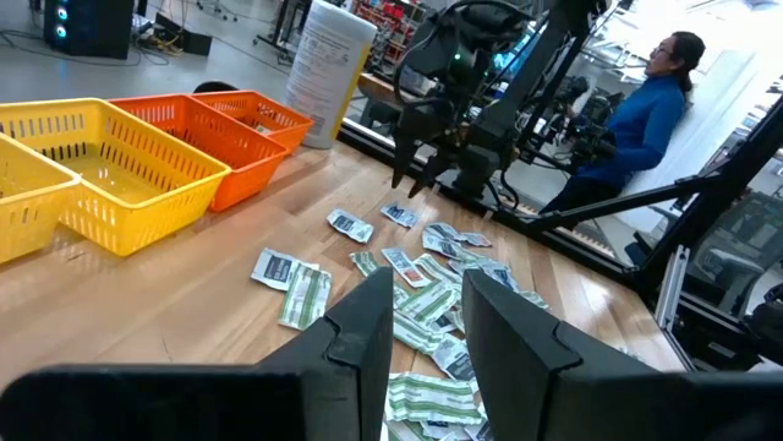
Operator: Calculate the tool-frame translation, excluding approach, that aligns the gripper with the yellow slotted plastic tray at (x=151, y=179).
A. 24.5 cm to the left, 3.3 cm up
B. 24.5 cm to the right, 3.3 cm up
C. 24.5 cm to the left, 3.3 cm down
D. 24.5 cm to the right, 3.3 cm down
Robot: C.
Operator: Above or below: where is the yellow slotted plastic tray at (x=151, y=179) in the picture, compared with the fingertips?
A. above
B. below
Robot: A.
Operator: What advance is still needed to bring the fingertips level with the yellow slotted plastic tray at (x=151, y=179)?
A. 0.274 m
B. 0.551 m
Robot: A.
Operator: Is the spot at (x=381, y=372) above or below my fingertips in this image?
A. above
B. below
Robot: B.
